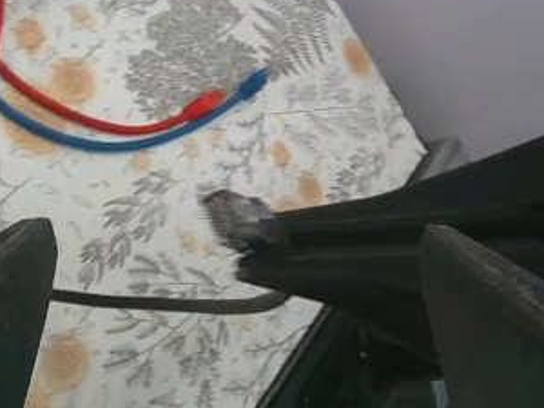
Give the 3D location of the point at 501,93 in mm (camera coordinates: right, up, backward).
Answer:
(230, 111, -716)

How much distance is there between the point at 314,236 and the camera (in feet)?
0.653

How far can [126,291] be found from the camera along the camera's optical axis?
43.1 centimetres

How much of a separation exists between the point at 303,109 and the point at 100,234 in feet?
0.794

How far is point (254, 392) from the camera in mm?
484

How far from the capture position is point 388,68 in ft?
2.463

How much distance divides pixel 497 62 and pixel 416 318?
555mm

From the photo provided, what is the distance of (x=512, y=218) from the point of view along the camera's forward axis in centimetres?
17.9

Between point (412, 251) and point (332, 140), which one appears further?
point (332, 140)

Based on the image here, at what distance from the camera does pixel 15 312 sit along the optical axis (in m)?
0.129

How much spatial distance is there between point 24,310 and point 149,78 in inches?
14.68

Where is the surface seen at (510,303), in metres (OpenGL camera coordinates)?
(0.034, -0.014, -0.105)

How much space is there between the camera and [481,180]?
0.604 ft

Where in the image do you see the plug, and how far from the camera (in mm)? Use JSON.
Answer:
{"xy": [204, 104], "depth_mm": 506}

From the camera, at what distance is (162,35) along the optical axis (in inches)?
20.05

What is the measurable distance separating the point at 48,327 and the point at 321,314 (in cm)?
22.7

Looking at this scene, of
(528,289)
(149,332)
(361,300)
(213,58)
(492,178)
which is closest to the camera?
(528,289)

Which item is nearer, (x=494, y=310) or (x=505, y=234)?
(x=494, y=310)
